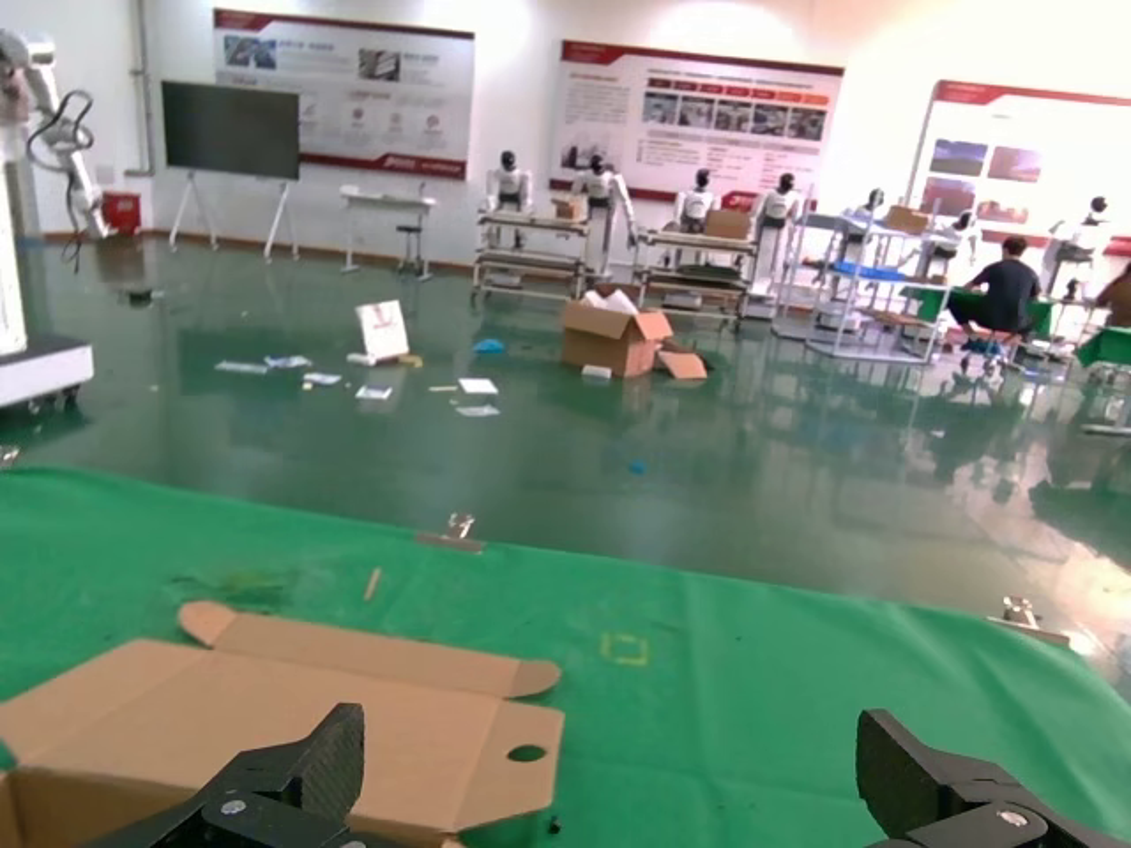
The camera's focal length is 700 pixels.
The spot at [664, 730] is 0.000 m above the table.
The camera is 0.360 m above the table.
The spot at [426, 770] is 0.034 m above the table.
